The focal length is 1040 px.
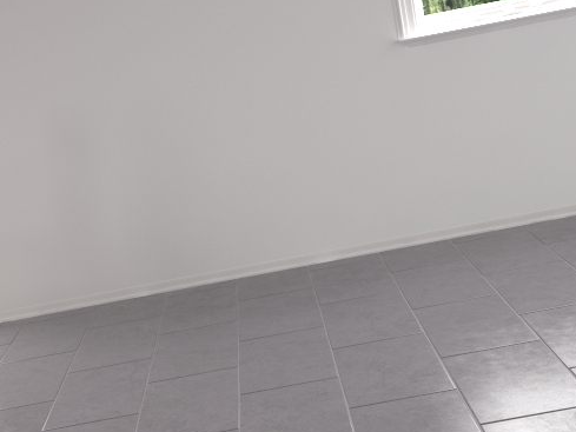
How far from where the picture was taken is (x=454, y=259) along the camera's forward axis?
13.5 feet

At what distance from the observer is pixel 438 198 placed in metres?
4.42

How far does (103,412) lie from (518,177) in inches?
83.6

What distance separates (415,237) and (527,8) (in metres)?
1.07

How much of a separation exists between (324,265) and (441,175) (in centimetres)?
61

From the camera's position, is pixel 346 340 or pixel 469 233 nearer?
pixel 346 340

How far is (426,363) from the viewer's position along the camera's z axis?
10.2 feet

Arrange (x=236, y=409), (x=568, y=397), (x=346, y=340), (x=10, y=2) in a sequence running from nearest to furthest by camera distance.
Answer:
(x=568, y=397) → (x=236, y=409) → (x=346, y=340) → (x=10, y=2)

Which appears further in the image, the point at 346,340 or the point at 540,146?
the point at 540,146

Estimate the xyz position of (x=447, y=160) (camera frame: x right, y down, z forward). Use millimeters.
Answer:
(662, -230, 4394)

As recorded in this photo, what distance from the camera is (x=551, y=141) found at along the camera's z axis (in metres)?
4.40

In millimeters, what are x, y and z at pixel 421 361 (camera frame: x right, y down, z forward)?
(395, 435, 3115)

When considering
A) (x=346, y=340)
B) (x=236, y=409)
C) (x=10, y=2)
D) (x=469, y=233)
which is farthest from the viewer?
(x=469, y=233)

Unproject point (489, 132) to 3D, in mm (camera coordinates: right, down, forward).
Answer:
(833, -346, 4377)

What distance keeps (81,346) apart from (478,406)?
171 cm

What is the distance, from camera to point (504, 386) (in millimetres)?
2828

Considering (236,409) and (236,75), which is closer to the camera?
(236,409)

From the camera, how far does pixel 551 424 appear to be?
2.56 metres

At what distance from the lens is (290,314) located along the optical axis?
3799 mm

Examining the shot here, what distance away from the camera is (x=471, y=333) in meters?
3.27

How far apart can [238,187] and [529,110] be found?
124 centimetres

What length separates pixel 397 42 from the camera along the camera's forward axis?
428cm

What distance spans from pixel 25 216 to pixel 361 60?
1.54 metres
